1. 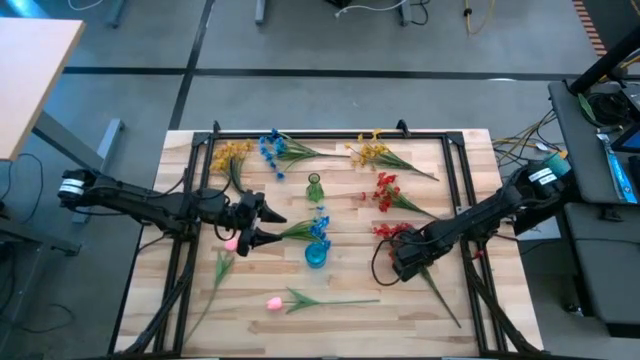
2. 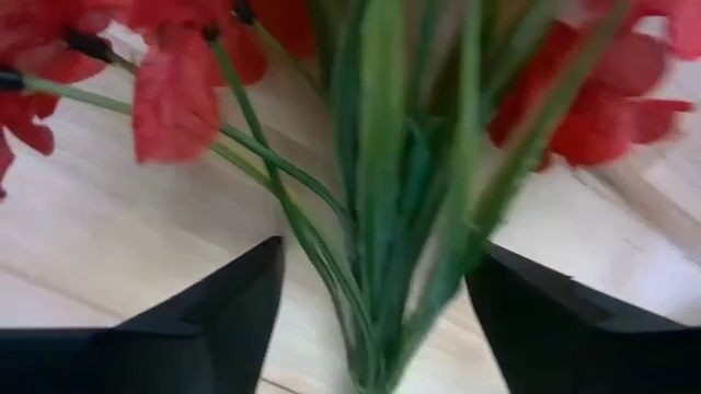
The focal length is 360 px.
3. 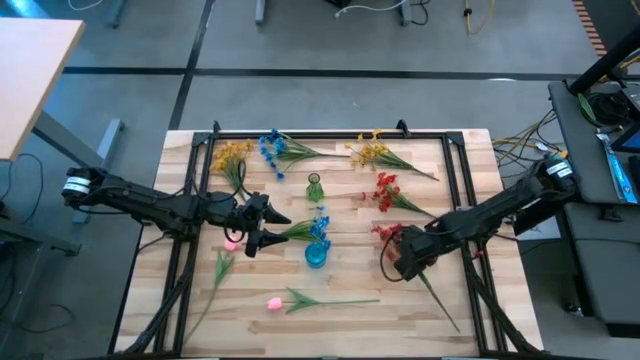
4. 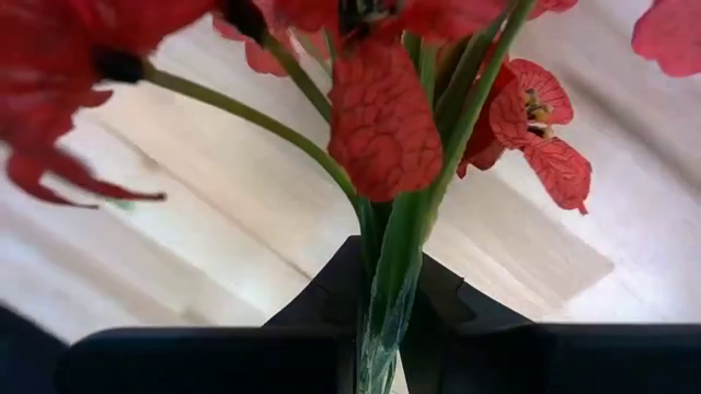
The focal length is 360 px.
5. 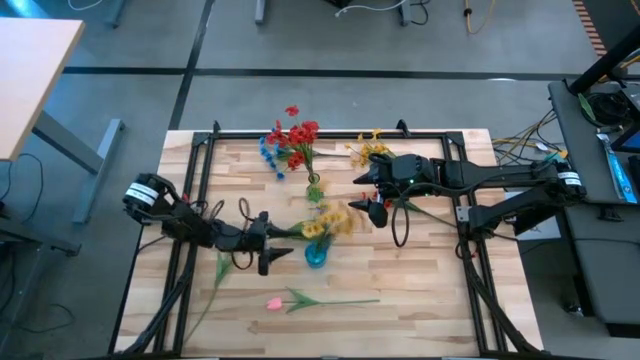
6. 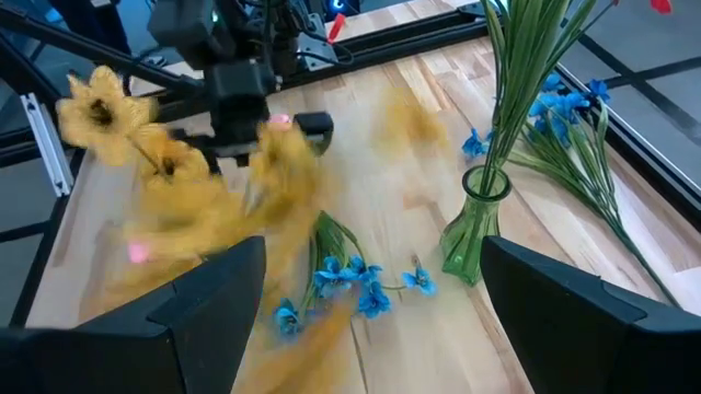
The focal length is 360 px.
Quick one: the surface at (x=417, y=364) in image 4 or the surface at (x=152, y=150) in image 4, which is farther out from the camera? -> surface at (x=152, y=150) in image 4
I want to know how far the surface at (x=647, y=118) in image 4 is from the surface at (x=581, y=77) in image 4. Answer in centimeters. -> 3
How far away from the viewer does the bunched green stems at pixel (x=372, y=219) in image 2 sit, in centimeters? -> 8
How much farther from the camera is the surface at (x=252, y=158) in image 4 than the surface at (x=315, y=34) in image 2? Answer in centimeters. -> 8
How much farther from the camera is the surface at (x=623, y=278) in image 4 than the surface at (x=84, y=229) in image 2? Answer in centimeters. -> 4
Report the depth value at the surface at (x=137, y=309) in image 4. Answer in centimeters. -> 23
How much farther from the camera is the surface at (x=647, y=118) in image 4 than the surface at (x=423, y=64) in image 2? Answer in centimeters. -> 4
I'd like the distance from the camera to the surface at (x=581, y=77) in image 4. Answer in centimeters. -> 12
